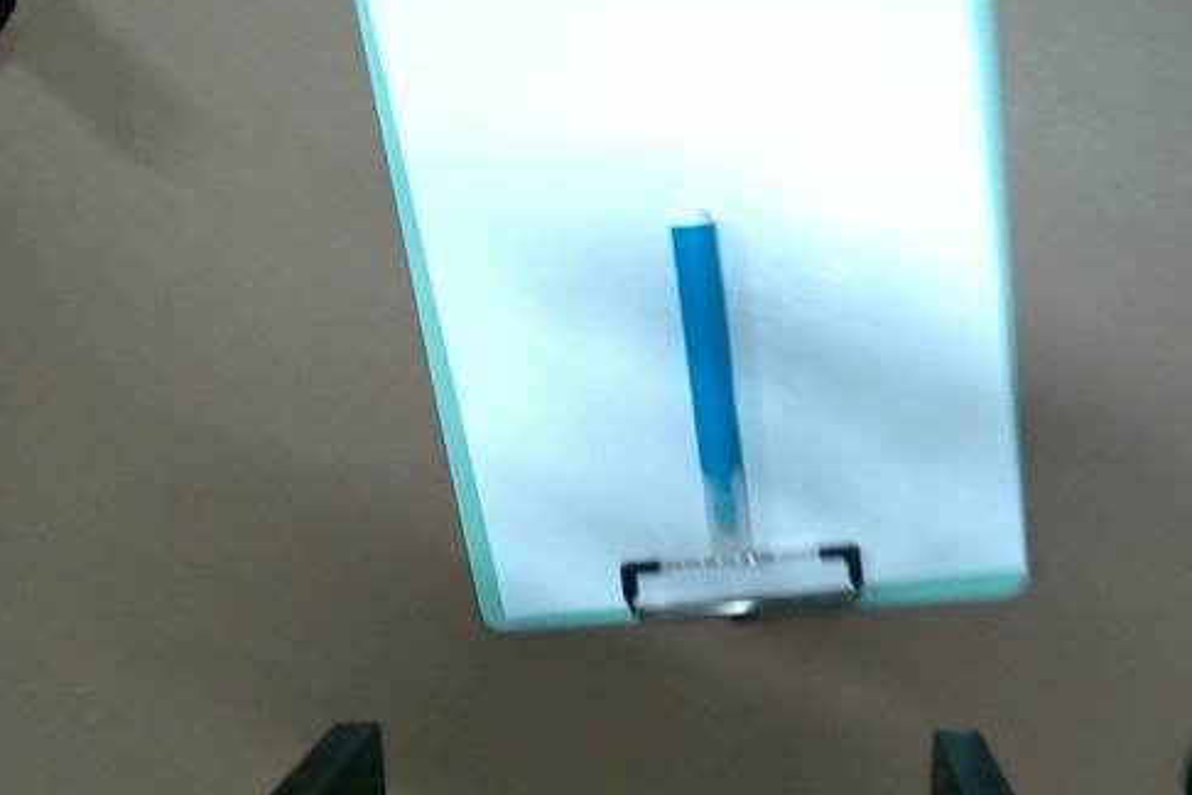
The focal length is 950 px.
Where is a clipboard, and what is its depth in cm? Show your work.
Position in the image: (638, 23)
Edge pixels: (403, 224), (1003, 188)
Apparent size = sqrt((1003 - 403)^2 + (224 - 188)^2) = 601 px
Real size ≈ 22.2 cm
Depth = focal length * real size / apparent size = 950 * 22.2 / 601 = 35.1 cm
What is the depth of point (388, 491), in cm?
39.1
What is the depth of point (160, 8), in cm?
35.4
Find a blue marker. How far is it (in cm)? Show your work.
Position in the image: (705, 317)
Edge pixels: (693, 225), (732, 554)
Apparent size = sqrt((732 - 693)^2 + (554 - 225)^2) = 331 px
Real size ≈ 12.8 cm
Depth = focal length * real size / apparent size = 950 * 12.8 / 331 = 36.7 cm
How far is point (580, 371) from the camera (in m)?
0.37
